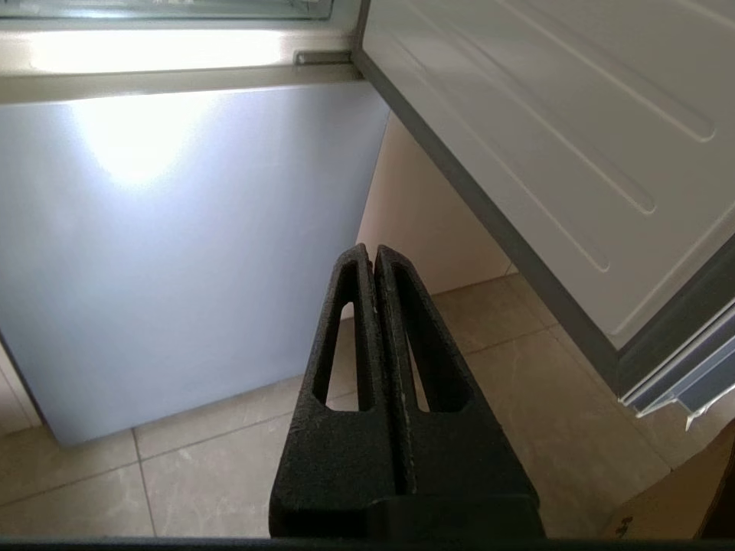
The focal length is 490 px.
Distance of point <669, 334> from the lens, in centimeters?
35.0 cm
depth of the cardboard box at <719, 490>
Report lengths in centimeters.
83.4 cm
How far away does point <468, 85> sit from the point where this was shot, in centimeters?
51.7 cm
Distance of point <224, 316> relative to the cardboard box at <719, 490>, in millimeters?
880 mm
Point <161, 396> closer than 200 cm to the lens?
Yep
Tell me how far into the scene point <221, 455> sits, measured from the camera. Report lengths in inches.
42.3 in
